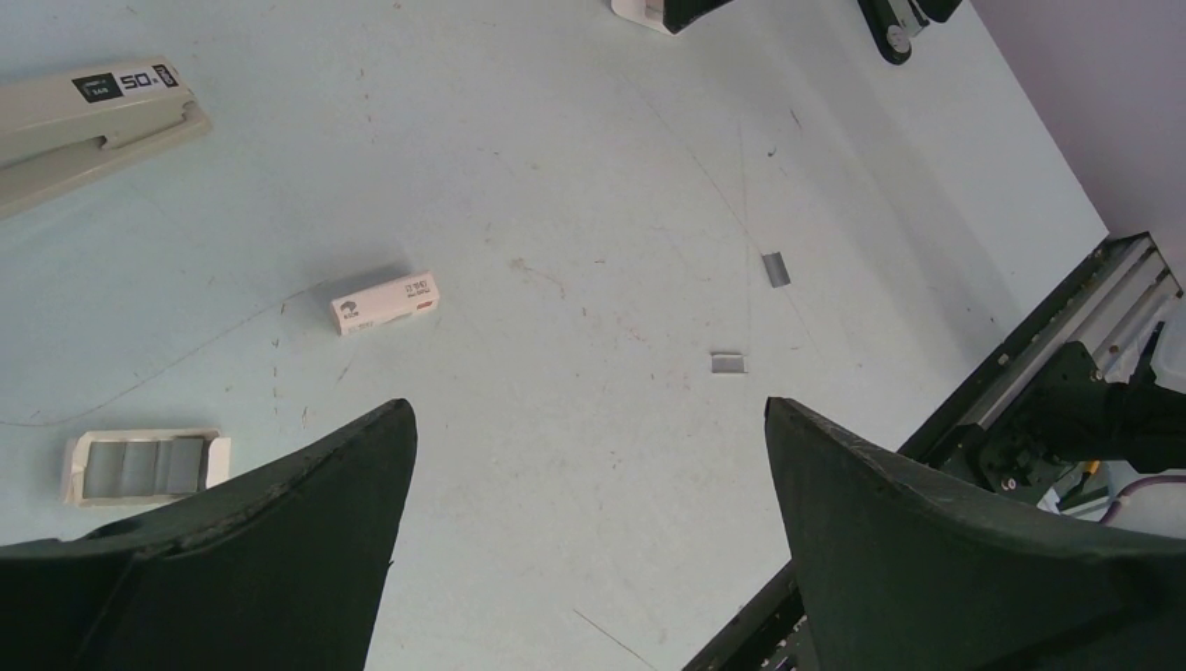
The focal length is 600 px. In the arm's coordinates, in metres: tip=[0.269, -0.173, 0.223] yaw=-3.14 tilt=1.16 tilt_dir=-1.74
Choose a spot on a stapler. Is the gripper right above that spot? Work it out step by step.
Stapler: at (97, 118)
Spot straight below the gripper: (460, 455)
Offset right in the picture ≈ -0.183 m
Offset up in the picture ≈ 0.149 m
Picture right, in the arm's axes = (cos(yaw), sin(yaw)) = (cos(-3.14), sin(-3.14)) = (-1.000, -0.002)
Picture up, in the arm's axes = (-sin(yaw), cos(yaw)) = (0.002, -1.000)
Move = offset right * picture right + offset up * picture up = -0.183 * (-1.000, -0.002) + 0.149 * (0.002, -1.000) = (0.183, -0.149) m
Target = tip + move = (0.269, -0.173) + (0.183, -0.149) = (0.452, -0.322) m
Length of the move = sqrt(0.183^2 + (-0.149)^2) = 0.236 m
Lined up (within 0.02 m)? 0.236 >= 0.02, so no
